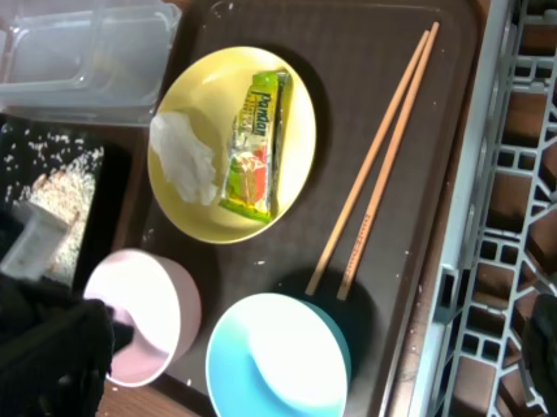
Query: In the end effector's frame, what displacement reaches the light-blue bowl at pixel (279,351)? Measure in millimeters. Reply in plain English.
Result: I'd say 28 millimetres to the left, 209 millimetres down and 193 millimetres forward.
Query: Should the hand be moved left or right to match up with the yellow plate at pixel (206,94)? Reply in plain English.
Result: left
Query: side-to-side offset of the white tissue from fingertips
Measure in millimeters. Reply in plain English.
Result: From here, 120 millimetres to the left.
Query: What's the approach distance from the fingertips to the white tissue? Measure in millimeters. Reply in plain English.
Result: Roughly 300 millimetres ahead of the tips.
Query: How far must the end effector move forward until its tips are level with the yellow plate? Measure in millimeters. Reply in plain English.
Result: 352 millimetres forward.
